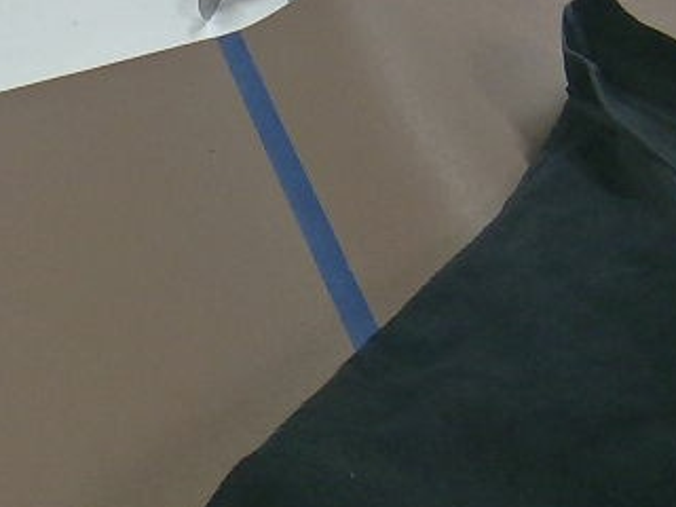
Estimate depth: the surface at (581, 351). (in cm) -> I'd say 30.2 centimeters.
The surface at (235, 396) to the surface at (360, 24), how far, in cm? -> Estimated: 17.4 centimeters.
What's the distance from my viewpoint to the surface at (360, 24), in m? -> That's 0.406 meters.
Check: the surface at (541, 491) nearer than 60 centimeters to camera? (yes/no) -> yes
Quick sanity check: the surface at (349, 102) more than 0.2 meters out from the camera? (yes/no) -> yes
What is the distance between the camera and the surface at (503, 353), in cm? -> Around 30.1 centimeters.
